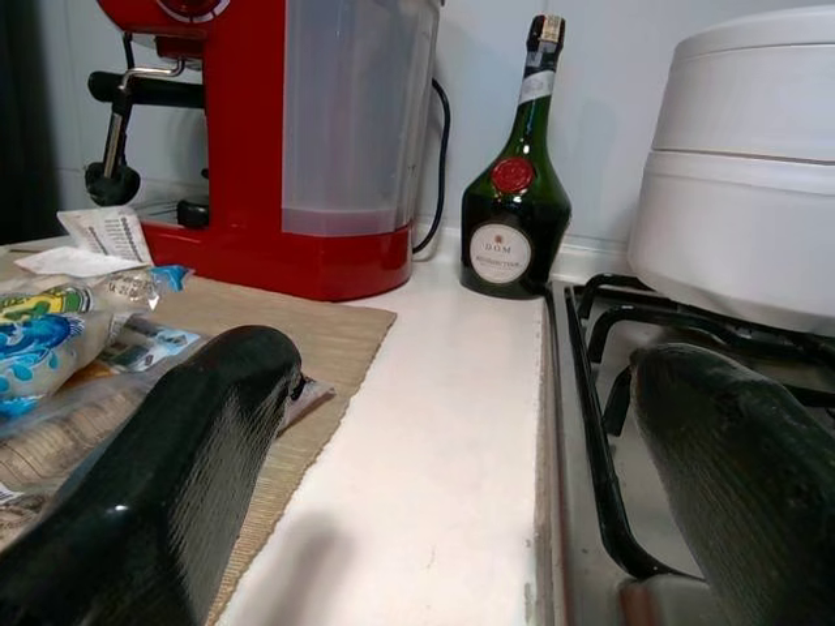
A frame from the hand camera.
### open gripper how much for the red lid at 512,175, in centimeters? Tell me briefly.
3.6 cm

